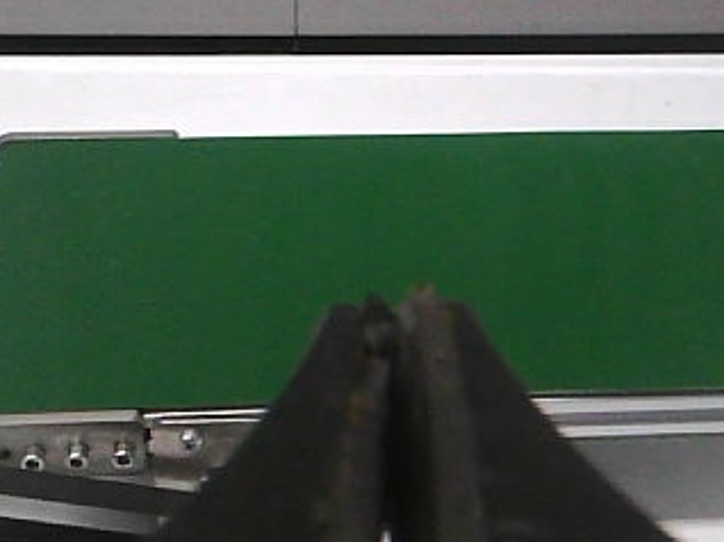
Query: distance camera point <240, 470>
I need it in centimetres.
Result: 8.2 cm
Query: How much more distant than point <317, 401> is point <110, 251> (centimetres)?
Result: 34.6 cm
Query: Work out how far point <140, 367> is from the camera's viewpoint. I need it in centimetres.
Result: 39.5 cm
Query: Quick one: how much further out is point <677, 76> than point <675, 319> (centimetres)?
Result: 24.5 cm
